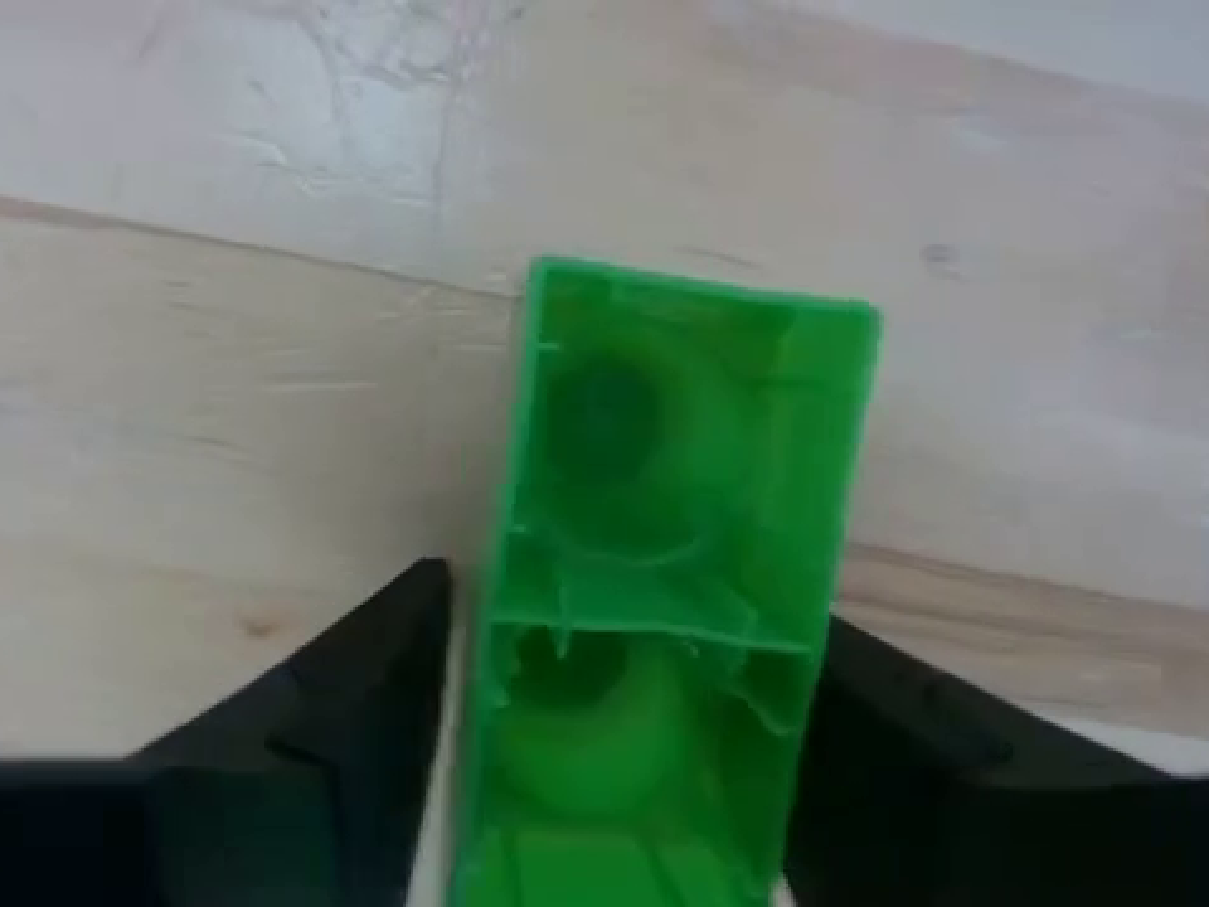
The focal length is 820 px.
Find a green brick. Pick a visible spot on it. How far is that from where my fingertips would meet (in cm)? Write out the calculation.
Where the fingertips would meet: pixel (586, 596), depth ≈ 10.9 cm
Green brick: pixel (671, 555), depth ≈ 8.9 cm
Ahead = object depth - fingertip depth = 8.9 - 10.9 = -2.0 cm
Right of the fingertips ≈ 0.7 cm
Down from the fingertips ≈ -0.8 cm
Total distance = √(ahead² + right² + down²) = √((-2.0)² + 0.7² + (-0.8)²) = 2.3 cm
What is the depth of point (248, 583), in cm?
10.5
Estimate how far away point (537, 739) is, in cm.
8.4
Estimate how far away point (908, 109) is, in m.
0.104
